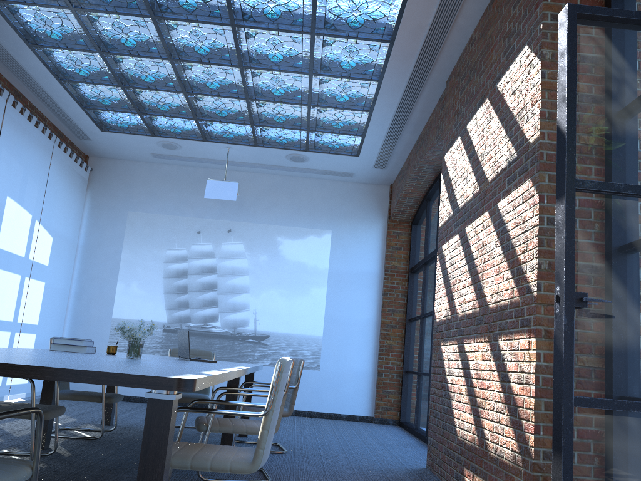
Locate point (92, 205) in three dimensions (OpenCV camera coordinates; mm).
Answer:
(-3846, -972, 9375)

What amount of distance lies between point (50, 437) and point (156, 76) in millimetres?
4093

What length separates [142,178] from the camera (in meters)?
9.49

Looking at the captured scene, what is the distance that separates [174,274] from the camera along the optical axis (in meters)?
9.24

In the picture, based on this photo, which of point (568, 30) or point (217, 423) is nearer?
point (568, 30)

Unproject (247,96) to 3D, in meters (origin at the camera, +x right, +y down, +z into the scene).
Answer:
(-0.89, -2.03, 6.77)

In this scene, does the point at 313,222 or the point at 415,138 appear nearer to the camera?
the point at 415,138

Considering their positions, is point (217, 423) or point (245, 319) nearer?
point (217, 423)

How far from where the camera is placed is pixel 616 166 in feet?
7.27

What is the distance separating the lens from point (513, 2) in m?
4.05

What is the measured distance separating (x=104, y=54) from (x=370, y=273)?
5.21m

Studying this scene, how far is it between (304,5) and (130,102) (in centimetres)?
328

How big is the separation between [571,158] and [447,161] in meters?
3.49

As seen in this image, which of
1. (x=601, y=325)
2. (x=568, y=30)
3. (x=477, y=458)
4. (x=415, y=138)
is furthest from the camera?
(x=415, y=138)

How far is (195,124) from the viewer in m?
7.78

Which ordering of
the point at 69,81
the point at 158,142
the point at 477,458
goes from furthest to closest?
the point at 158,142 > the point at 69,81 > the point at 477,458

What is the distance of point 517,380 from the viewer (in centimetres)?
334

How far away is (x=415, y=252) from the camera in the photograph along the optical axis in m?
9.26

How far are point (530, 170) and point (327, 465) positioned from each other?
310 centimetres

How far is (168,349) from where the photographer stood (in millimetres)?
9029

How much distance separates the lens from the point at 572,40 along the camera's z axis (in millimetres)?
2259

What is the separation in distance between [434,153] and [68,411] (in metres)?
5.67

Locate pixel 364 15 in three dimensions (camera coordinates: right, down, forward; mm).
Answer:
(394, -2233, 5024)
